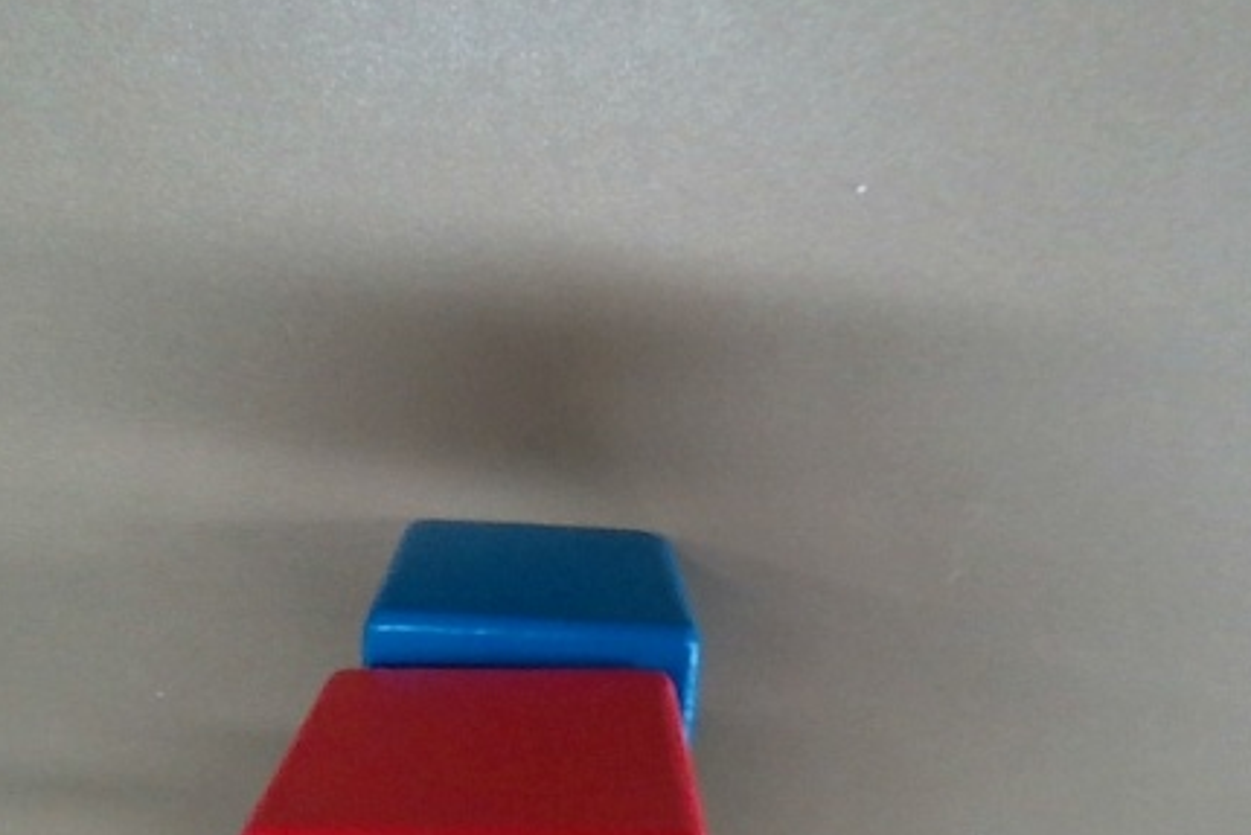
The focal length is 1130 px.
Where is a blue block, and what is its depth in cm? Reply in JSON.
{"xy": [481, 592], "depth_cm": 17.6}
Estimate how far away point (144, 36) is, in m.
0.18
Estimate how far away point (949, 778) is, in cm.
22.6
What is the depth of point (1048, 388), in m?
0.20
